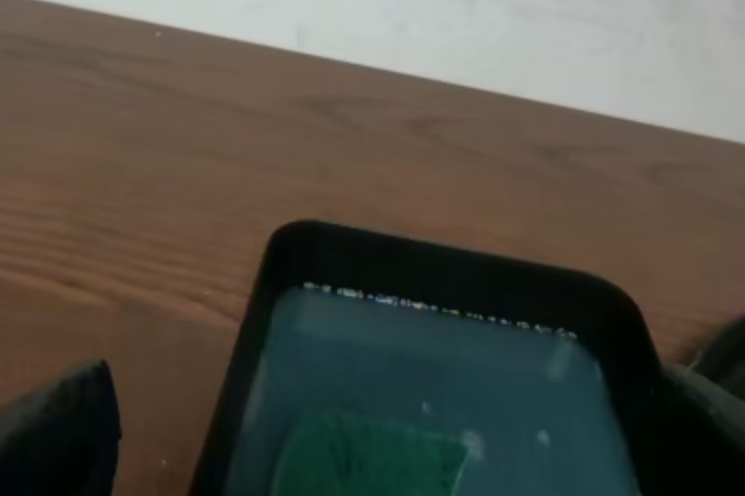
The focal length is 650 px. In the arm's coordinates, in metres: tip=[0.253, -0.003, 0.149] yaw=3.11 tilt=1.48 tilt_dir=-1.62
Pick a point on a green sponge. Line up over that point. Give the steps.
Green sponge: at (366, 473)
Spot straight below the gripper: below the picture
Gap right in the picture ≈ 0.025 m
Gap up in the picture ≈ 0.080 m
Picture right, in the arm's axes = (cos(yaw), sin(yaw)) = (cos(3.11), sin(3.11)) = (-1.000, 0.032)
Picture up, in the arm's axes = (-sin(yaw), cos(yaw)) = (-0.032, -1.000)
Move = gap right × picture right + gap up × picture up = 0.025 × (-1.000, 0.032) + 0.080 × (-0.032, -1.000) = (-0.028, -0.079) m
New position = tip + move = (0.253, -0.003) + (-0.028, -0.079) = (0.225, -0.082) m
Distance to move = √((-0.028)² + (-0.079)²) = 0.084 m
Already lined up (within 0.02 m)? 0.084 ≥ 0.02, so no
